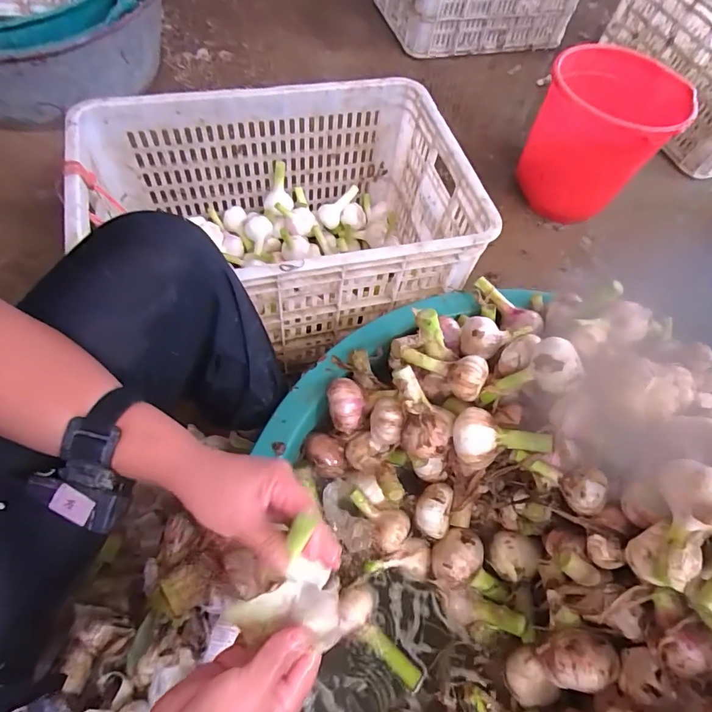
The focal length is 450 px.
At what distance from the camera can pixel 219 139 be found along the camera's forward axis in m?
0.726

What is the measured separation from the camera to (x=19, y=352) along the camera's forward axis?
328 mm

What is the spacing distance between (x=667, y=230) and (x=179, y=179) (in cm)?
119.3

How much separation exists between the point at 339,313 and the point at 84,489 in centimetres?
39.6

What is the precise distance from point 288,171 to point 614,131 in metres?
0.608

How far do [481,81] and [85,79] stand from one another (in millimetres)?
1132

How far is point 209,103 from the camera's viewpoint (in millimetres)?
668

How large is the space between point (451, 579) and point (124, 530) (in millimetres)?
418

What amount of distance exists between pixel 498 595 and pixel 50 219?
103.2cm

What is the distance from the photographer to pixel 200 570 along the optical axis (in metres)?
0.417

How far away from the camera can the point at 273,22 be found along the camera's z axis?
56.02 inches

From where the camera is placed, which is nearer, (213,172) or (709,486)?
(709,486)

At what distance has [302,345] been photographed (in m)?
0.710

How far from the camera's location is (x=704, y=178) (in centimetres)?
118.2

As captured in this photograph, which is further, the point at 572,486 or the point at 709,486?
the point at 572,486

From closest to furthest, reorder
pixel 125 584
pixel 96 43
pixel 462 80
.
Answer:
pixel 125 584 → pixel 96 43 → pixel 462 80

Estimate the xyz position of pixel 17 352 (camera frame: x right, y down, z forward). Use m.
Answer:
(-0.249, -0.002, 0.327)

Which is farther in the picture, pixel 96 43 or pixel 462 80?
pixel 462 80

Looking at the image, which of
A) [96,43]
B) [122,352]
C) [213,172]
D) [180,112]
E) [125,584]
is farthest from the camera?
[96,43]

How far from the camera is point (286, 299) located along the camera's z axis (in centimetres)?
60.3

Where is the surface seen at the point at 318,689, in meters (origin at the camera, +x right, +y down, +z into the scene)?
(-0.037, 0.328, 0.439)

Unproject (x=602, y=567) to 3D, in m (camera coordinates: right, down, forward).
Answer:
(0.217, 0.186, 0.392)

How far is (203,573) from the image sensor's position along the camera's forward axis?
41.7 centimetres
